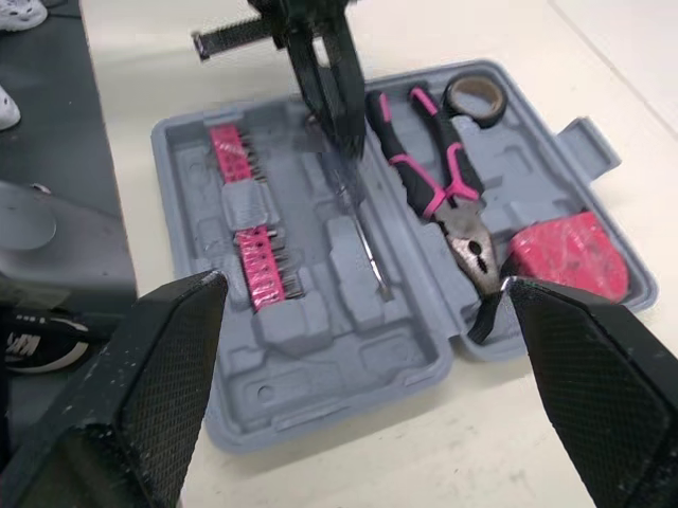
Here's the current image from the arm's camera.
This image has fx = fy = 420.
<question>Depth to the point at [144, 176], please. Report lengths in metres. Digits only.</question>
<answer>0.261</answer>
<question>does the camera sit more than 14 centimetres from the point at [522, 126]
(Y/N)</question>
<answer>Y</answer>
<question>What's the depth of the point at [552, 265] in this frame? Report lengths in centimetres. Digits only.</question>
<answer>22.5</answer>
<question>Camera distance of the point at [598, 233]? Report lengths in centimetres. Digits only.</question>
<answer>23.7</answer>
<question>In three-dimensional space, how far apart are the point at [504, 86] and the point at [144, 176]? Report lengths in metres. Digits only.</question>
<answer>0.253</answer>
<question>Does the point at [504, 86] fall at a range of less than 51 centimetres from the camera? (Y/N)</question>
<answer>Y</answer>
